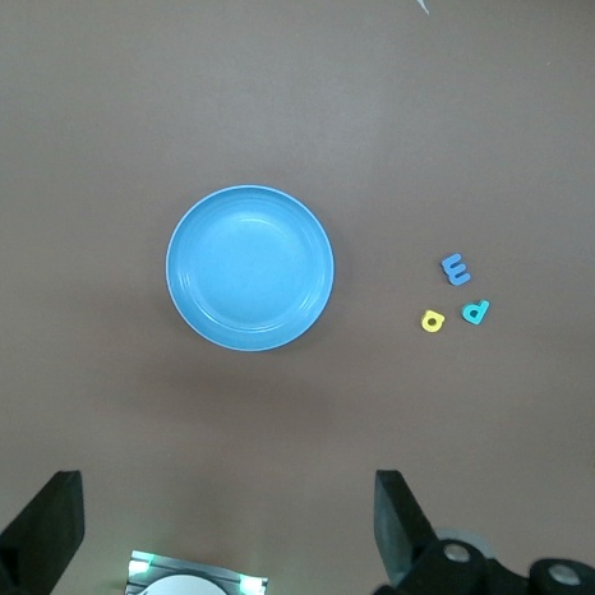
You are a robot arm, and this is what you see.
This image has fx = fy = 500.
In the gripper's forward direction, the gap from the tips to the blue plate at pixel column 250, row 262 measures 0.44 metres.
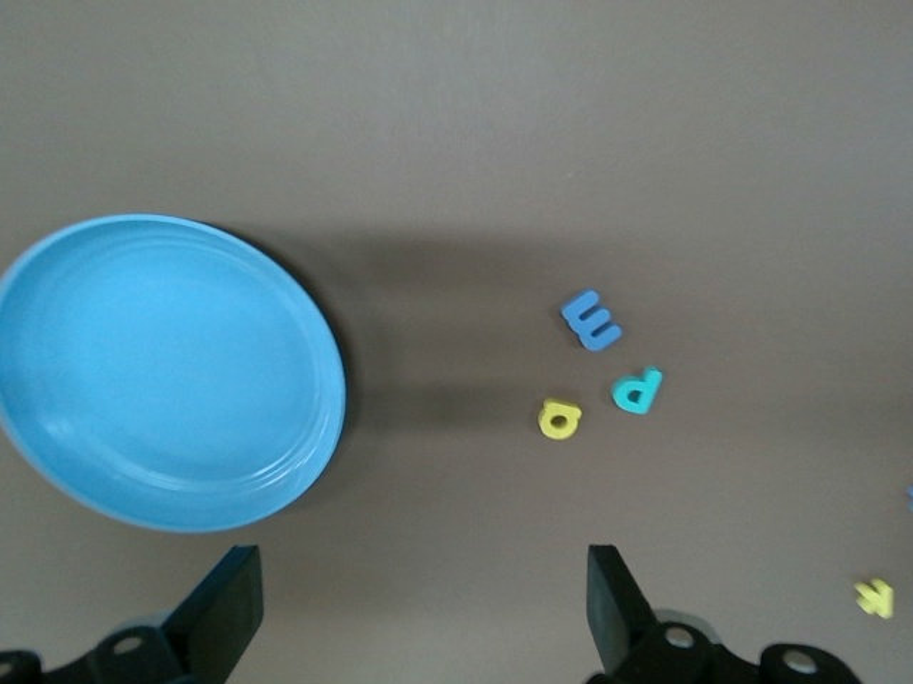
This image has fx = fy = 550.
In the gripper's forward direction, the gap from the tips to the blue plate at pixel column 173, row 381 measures 0.17 metres.
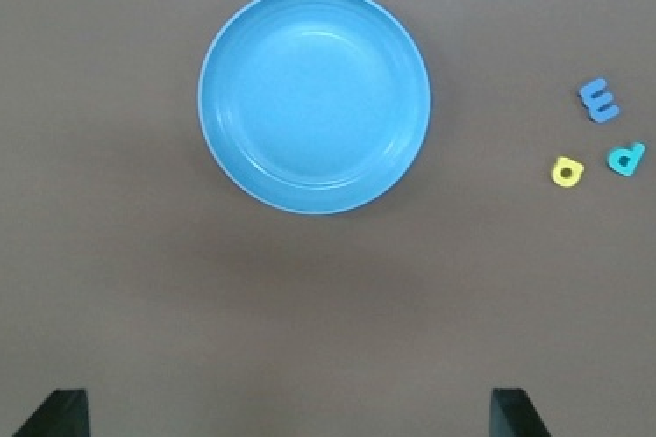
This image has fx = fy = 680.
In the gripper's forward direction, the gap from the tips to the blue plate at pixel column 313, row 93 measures 0.44 metres.
